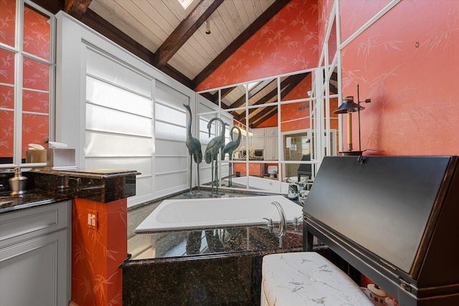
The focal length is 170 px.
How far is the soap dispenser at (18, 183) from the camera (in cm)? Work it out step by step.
Edge pixels: (19, 167), (15, 195)
Real span ≈ 19.8 cm
Span in pixels = sqrt((19 - 15)^2 + (195 - 167)^2) = 28 px
Distance from the camera = focal length * real span / span in pixels = 170 * 19.8 / 28 = 120.2 cm
